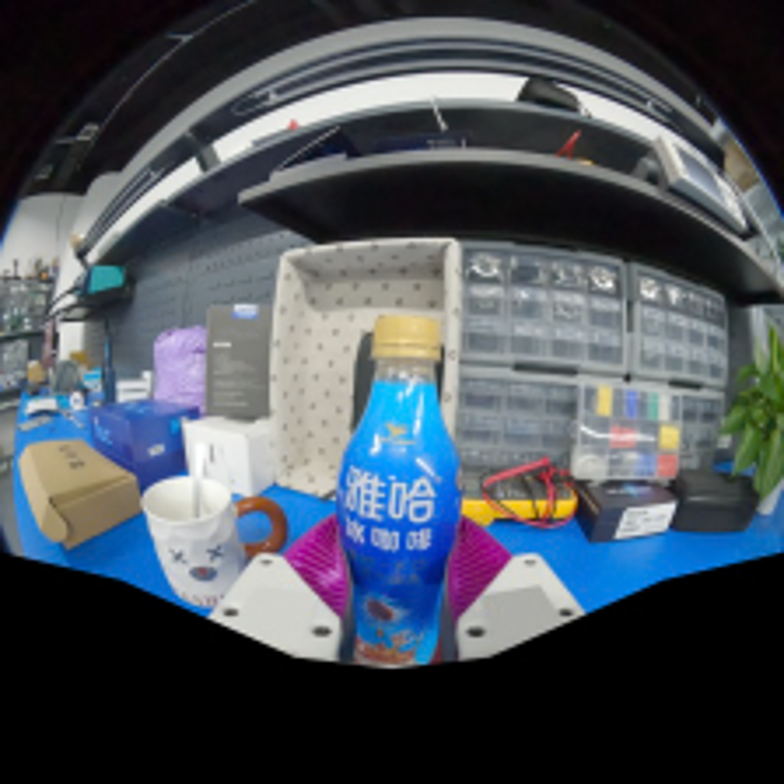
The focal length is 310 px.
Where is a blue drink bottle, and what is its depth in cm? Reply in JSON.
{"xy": [397, 491], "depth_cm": 10.2}
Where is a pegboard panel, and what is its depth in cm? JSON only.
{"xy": [243, 271], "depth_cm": 73.0}
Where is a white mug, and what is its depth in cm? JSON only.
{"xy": [194, 530], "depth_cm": 15.7}
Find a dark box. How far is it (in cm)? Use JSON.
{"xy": [631, 512], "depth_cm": 26.0}
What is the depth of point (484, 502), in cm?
33.8
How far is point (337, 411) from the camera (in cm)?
48.0
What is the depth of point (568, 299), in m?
0.380
